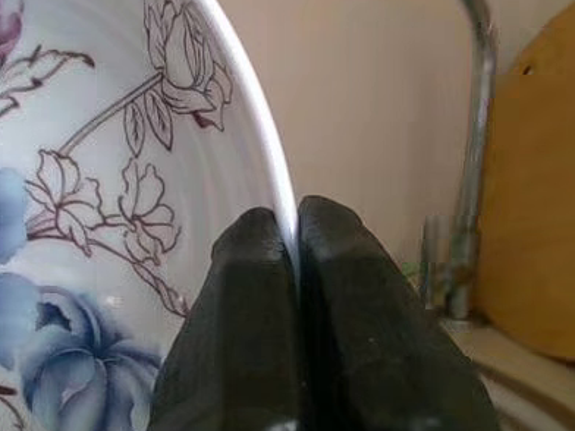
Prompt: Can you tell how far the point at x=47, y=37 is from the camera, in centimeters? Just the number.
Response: 12.9

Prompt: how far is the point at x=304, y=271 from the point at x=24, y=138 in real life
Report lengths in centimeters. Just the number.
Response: 8.4

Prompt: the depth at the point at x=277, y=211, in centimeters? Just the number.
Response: 9.0

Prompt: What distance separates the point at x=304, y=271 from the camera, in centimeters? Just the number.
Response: 8.3

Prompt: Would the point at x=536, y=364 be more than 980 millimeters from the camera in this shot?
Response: no

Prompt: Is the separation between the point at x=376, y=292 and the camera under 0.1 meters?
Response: yes

